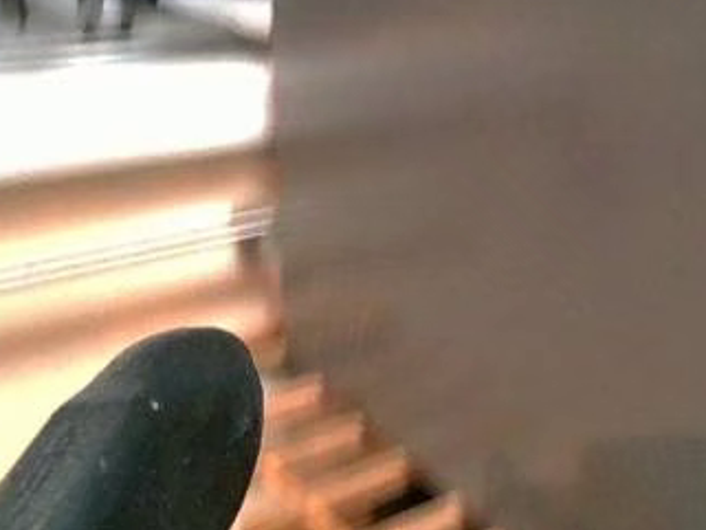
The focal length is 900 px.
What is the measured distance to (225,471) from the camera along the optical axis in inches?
3.53

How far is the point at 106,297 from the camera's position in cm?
54.7

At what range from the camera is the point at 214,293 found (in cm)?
57.8

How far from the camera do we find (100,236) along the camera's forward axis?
0.530 meters

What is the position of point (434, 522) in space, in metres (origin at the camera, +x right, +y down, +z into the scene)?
(0.039, 0.123, 0.428)

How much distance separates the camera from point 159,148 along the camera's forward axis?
0.522 metres

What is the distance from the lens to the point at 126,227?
1.758 ft

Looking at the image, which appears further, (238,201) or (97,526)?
(238,201)

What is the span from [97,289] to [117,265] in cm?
1.8

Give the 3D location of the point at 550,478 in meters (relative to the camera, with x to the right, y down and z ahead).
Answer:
(0.087, 0.094, 0.390)

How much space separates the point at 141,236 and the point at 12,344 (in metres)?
0.093

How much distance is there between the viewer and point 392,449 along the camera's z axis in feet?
1.653

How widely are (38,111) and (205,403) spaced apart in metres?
0.476

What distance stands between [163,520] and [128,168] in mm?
465

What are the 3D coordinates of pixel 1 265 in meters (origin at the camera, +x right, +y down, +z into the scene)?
(-0.189, 0.000, 0.513)

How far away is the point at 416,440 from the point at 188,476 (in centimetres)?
41.1

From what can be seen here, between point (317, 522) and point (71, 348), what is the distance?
0.650 feet

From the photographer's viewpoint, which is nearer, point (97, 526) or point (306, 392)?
point (97, 526)

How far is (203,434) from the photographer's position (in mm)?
84

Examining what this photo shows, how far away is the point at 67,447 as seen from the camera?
73mm
